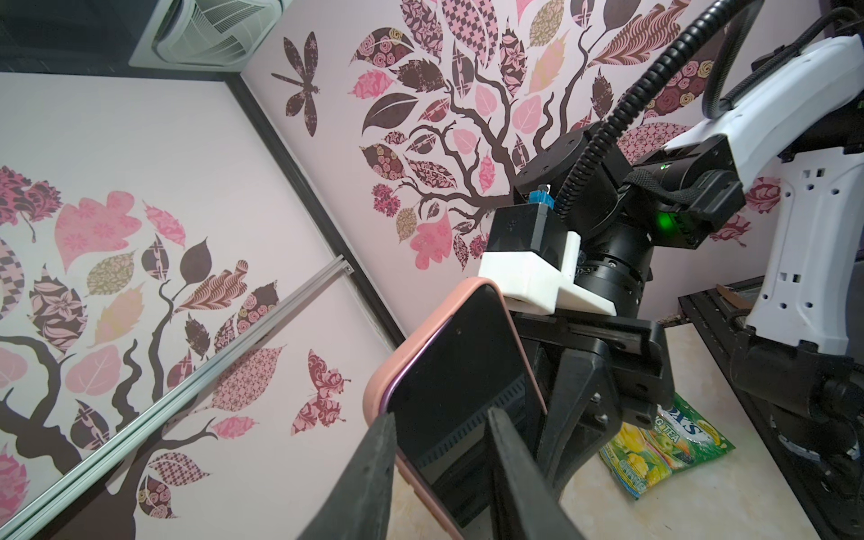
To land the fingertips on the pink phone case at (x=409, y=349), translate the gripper 0.01 meters left, 0.01 meters up and 0.02 meters forward.
